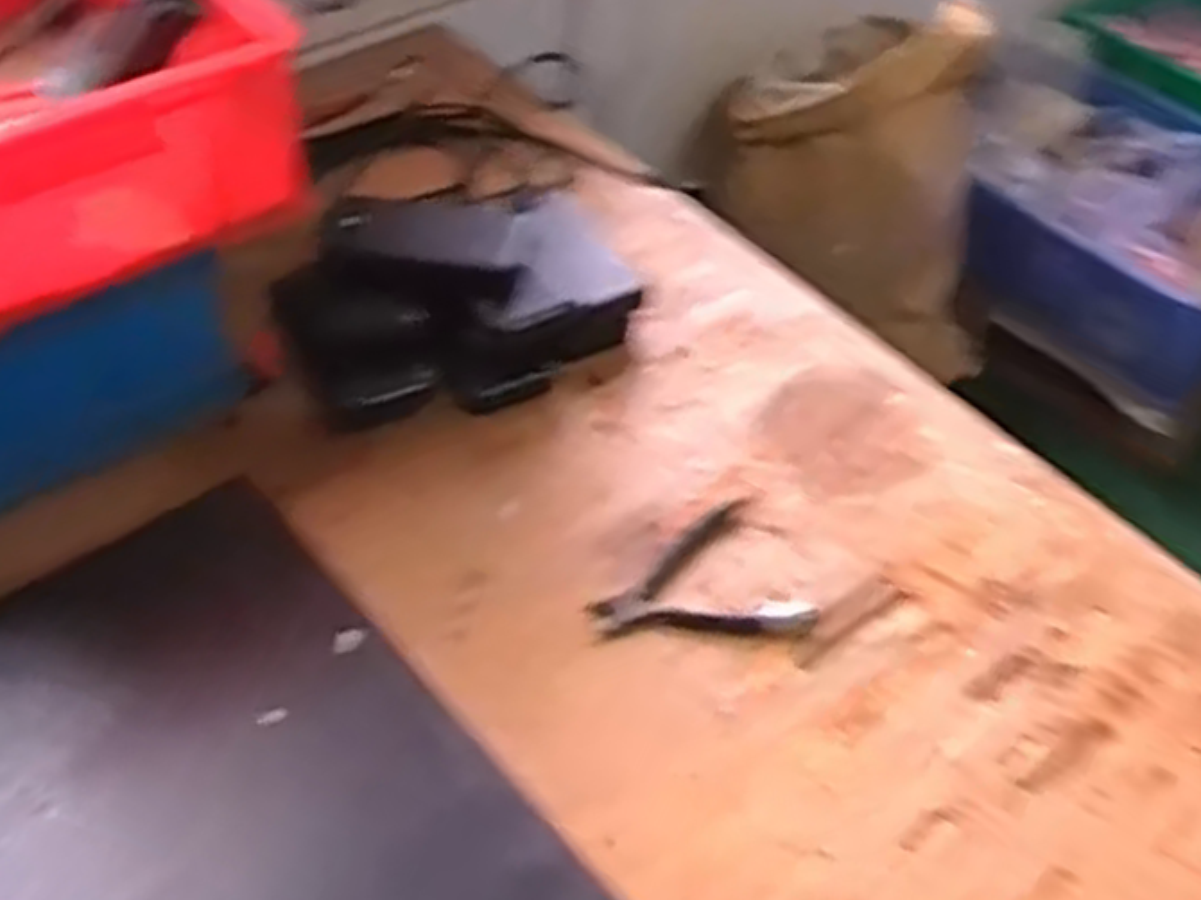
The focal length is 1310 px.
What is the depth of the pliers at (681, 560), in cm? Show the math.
Opposite edges: (586, 608), (819, 608)
Real span across the view: about 15.5 cm
Span in the image = 819 - 586 = 233 px
Distance from the camera = focal length * real span / span in the image = 1310 * 15.5 / 233 = 87.1 cm
